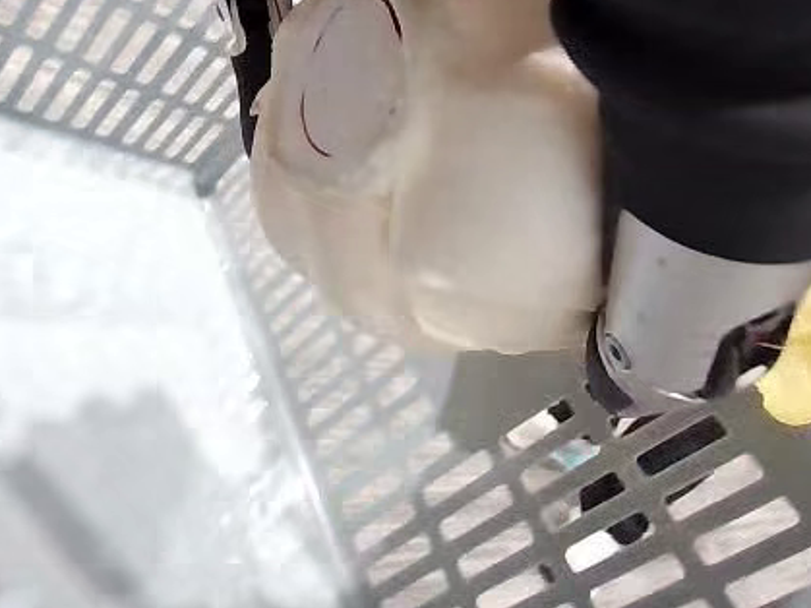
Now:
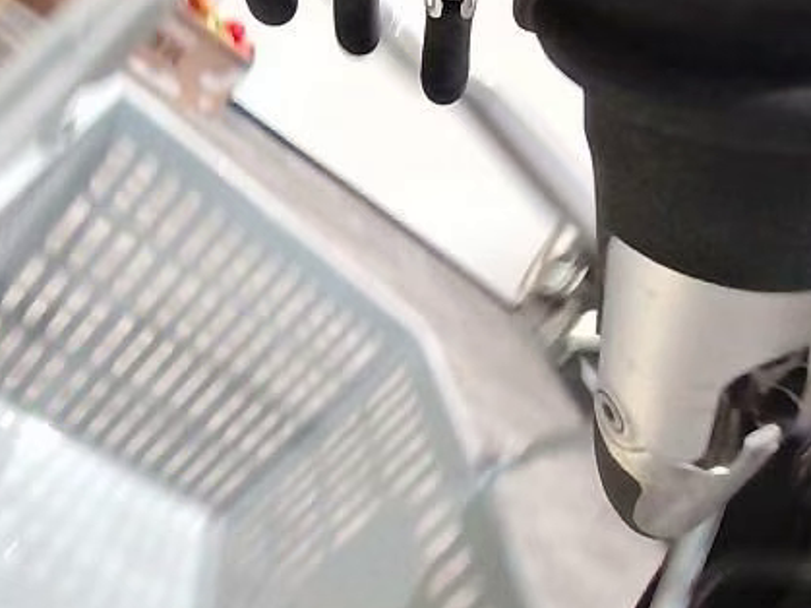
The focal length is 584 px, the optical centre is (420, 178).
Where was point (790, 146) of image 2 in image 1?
on the gripper
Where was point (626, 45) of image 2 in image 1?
on the gripper
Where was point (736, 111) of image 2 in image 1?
on the gripper
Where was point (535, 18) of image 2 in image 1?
on the gripper
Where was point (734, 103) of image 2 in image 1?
on the gripper
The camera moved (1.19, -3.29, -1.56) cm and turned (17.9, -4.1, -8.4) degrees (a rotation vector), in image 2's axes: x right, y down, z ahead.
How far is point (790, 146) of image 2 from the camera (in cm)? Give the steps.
Same point in image 1: it moves with the camera, so can't triangulate
Estimated depth ≈ 6.4 cm
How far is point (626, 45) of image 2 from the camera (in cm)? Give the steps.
Same point in image 1: it moves with the camera, so can't triangulate
Estimated depth ≈ 6.6 cm
